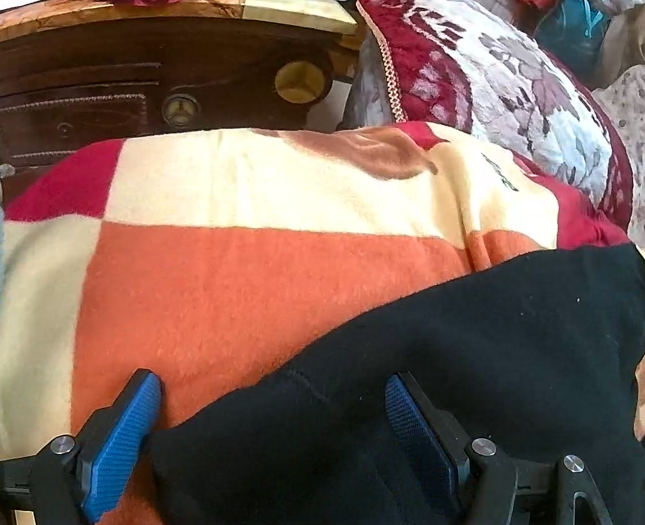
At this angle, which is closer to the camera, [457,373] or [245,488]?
[245,488]

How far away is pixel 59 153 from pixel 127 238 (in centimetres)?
58.6

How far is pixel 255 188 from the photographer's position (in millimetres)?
172

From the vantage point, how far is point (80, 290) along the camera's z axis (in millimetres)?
112

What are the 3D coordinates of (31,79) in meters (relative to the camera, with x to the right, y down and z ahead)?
(-0.472, -0.333, 0.370)

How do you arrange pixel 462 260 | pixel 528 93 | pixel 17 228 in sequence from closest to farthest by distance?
pixel 17 228
pixel 462 260
pixel 528 93

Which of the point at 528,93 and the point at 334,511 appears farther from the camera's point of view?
the point at 528,93

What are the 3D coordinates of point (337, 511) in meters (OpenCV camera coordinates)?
(0.008, 0.077, 0.088)

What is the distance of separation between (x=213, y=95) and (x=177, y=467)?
0.56m

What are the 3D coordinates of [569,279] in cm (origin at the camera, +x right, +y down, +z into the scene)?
(14.0, 0.6, 15.9)

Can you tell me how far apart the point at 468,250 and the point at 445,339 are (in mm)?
80

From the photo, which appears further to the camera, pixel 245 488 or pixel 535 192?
pixel 535 192

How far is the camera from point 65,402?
89mm

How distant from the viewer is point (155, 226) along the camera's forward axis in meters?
0.14

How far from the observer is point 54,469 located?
49 mm

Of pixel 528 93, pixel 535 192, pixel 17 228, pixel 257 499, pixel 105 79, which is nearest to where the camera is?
pixel 257 499

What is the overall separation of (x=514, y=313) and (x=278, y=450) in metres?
0.12

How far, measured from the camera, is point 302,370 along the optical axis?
115 millimetres

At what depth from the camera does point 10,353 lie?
8.7cm

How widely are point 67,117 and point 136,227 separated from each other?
53.7 cm

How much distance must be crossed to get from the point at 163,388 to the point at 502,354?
13.2cm

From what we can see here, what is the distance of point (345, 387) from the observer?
11.3 cm

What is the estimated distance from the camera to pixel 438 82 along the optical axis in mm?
324
